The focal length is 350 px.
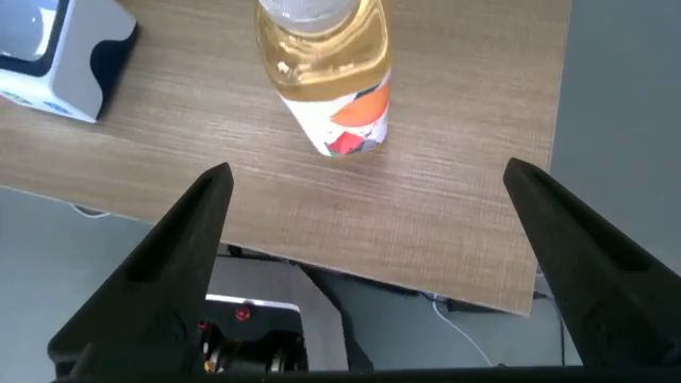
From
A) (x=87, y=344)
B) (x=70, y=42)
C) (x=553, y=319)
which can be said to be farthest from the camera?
(x=553, y=319)

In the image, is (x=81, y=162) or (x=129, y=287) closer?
(x=129, y=287)

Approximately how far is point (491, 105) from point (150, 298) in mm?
281

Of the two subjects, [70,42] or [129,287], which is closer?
[129,287]

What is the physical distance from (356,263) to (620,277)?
204 millimetres

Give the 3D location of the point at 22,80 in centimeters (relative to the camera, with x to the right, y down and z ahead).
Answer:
(-25.1, -8.7, 27.6)

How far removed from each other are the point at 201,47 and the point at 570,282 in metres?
0.338

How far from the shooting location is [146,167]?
0.304 m

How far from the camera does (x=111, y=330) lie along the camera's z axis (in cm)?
6.3

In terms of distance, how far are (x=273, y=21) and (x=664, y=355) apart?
14.0 cm

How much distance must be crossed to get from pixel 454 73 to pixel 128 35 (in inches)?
11.71

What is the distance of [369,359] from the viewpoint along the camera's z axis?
3.007 ft

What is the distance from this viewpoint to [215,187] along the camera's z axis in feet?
0.342

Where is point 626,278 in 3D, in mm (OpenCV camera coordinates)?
(60, 18, 72)

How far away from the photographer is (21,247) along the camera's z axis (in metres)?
1.087

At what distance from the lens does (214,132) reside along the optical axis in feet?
0.994

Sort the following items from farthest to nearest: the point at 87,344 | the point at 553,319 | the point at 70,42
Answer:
the point at 553,319, the point at 70,42, the point at 87,344

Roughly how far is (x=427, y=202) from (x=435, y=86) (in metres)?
0.098

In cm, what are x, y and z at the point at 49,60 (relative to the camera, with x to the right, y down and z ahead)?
(-22.5, -10.1, 27.0)

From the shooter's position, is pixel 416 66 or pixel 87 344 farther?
pixel 416 66

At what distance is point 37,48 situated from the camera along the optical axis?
10.82 inches

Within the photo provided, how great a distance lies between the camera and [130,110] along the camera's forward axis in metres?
0.318

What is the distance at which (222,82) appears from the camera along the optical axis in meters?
0.312
